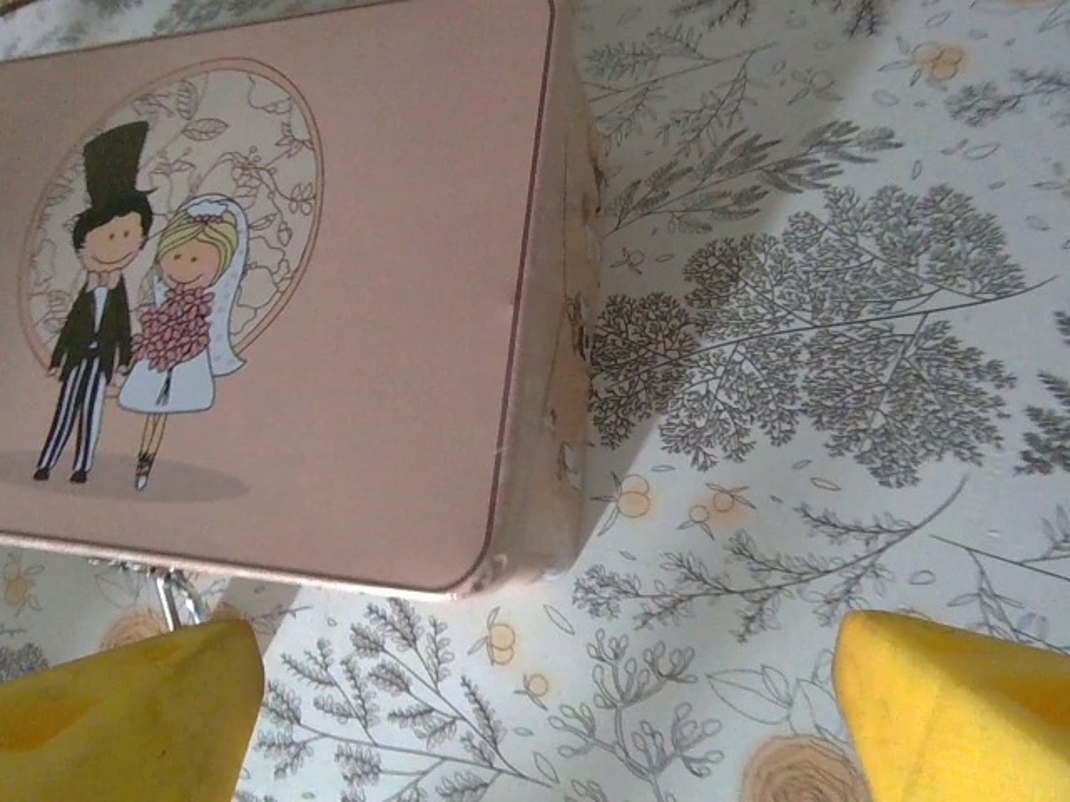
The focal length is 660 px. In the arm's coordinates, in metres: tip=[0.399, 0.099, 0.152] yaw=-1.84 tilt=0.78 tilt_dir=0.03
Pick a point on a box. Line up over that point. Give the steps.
Box: pixel (298, 271)
Where the gripper would land: (660, 621)
Error right in the image: about -0.085 m
Error up in the image: about 0.098 m
Image right, in the arm's axes = (cos(yaw), sin(yaw)) = (cos(-1.84), sin(-1.84)) = (-0.266, -0.964)
Image up, in the arm's axes = (-sin(yaw), cos(yaw)) = (0.964, -0.266)
Move = error right * image right + error up * image up = -0.085 * (-0.266, -0.964) + 0.098 * (0.964, -0.266) = (0.117, 0.056) m
Target = tip + move = (0.399, 0.099) + (0.117, 0.056) = (0.516, 0.155) m
Distance to move = sqrt(0.117^2 + 0.056^2) = 0.130 m
Lined up before moving (within 0.02 m)? 0.130 >= 0.02, so no
